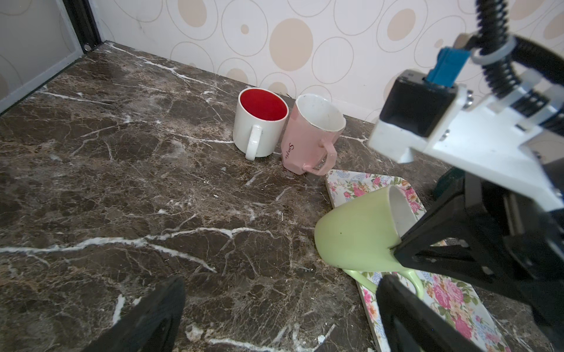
Camera frame vertical offset sign from the gripper's centerline for the flowered tray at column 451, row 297 = Down
the green mug L-R distance from jaws = 8.4 cm to the right
the flowered tray left/right of gripper = Right
